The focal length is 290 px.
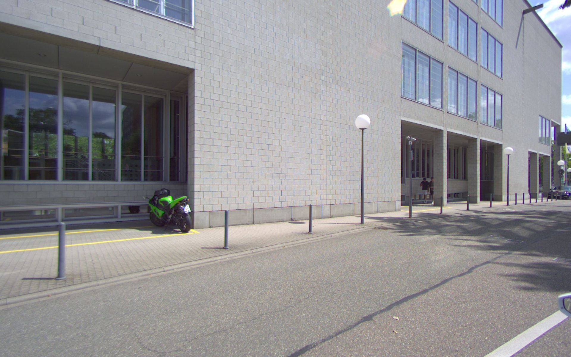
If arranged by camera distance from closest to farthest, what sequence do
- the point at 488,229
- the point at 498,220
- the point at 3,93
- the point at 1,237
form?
the point at 1,237
the point at 488,229
the point at 498,220
the point at 3,93

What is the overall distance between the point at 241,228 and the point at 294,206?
3002 mm

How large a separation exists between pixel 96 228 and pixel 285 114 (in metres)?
7.15

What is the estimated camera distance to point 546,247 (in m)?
6.59

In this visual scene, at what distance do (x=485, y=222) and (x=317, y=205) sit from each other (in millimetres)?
6133

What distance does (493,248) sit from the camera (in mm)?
6504

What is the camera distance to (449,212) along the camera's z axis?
14.4 meters

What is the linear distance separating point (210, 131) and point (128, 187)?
367 cm

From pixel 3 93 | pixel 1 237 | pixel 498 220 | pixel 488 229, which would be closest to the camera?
pixel 1 237

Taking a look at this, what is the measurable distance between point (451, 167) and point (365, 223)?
1913cm

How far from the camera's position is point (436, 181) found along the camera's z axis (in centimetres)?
1909

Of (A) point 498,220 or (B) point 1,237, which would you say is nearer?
(B) point 1,237

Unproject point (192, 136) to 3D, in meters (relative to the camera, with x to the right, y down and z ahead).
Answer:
(-2.89, -1.27, 8.91)

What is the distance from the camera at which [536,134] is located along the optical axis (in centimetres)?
3349

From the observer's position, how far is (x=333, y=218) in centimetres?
1152

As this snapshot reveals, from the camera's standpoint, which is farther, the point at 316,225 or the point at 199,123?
the point at 316,225

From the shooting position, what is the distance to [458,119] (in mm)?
20403

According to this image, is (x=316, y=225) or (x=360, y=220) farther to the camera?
(x=360, y=220)

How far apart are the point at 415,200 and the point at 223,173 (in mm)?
16283

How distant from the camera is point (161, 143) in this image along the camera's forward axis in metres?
11.3

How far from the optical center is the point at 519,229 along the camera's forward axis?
29.5ft

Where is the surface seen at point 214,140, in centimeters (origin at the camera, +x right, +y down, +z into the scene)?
(-233, -122, 933)

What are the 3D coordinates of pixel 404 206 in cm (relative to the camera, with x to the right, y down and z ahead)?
(650, 140, 1625)
